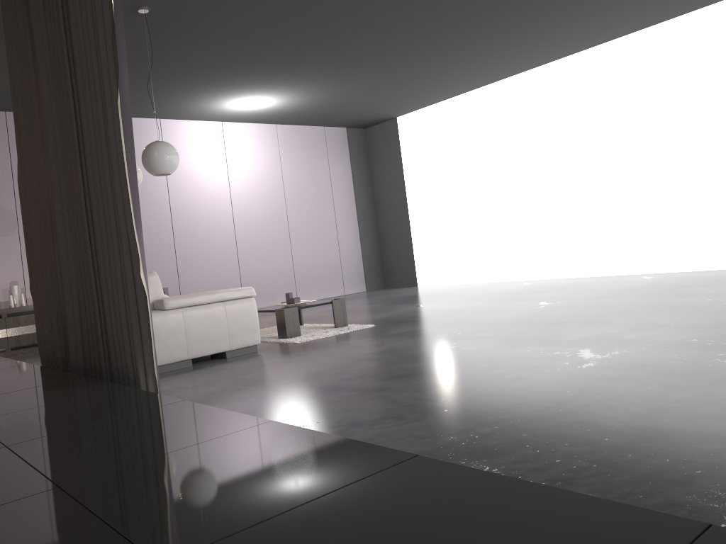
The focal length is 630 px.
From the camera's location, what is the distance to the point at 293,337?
563 centimetres

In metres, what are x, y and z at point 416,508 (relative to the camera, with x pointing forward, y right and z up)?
(0.94, 0.08, -0.40)

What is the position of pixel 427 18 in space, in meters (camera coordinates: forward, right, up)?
(6.42, 0.66, 2.28)

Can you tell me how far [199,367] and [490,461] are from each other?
10.2ft

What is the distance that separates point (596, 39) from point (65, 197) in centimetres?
680

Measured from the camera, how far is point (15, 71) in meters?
3.85

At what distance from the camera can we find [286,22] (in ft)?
19.9

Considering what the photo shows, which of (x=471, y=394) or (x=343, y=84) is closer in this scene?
(x=471, y=394)

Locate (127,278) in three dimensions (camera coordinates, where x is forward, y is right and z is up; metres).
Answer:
(2.66, -1.00, -0.16)

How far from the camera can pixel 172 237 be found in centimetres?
911

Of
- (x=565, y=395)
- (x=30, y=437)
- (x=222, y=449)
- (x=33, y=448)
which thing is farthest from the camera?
(x=565, y=395)

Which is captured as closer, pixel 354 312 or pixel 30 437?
pixel 30 437

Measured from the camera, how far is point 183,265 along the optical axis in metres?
9.17

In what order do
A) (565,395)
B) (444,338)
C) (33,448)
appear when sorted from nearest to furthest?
(33,448) < (565,395) < (444,338)

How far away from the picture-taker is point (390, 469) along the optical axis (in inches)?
44.0

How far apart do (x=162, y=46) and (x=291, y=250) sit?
469cm

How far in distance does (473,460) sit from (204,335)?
320 cm

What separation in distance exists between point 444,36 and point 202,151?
4284mm

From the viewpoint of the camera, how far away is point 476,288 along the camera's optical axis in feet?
29.2

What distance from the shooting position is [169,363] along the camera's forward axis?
4.60 metres

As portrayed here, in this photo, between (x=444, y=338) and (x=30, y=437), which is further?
(x=444, y=338)

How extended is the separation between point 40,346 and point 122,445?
2.78 m

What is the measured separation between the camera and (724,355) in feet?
9.72
